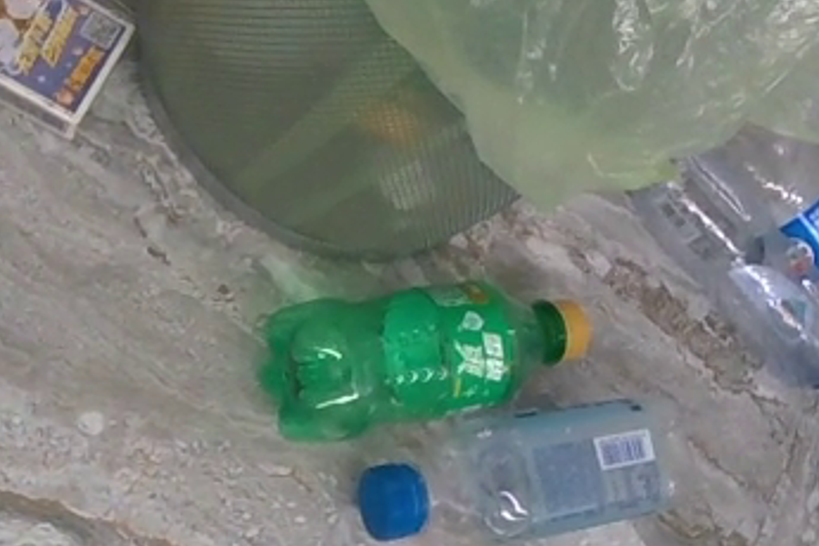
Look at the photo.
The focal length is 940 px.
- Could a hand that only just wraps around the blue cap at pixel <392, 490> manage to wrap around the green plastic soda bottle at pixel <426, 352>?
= no
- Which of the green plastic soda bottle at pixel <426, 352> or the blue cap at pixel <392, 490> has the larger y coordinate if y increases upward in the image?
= the green plastic soda bottle
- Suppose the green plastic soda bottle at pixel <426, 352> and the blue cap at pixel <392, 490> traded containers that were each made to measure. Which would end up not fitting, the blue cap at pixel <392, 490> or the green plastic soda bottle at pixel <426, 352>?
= the green plastic soda bottle
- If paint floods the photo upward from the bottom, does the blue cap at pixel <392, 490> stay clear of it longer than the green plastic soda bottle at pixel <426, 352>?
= no
